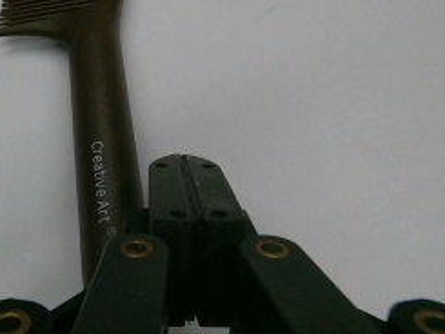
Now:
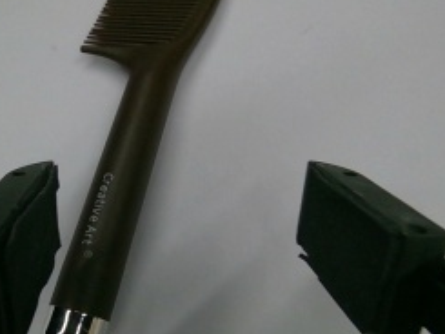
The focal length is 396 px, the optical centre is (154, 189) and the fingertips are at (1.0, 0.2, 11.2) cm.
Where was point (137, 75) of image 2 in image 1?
[79, 39]
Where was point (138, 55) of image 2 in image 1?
[69, 22]
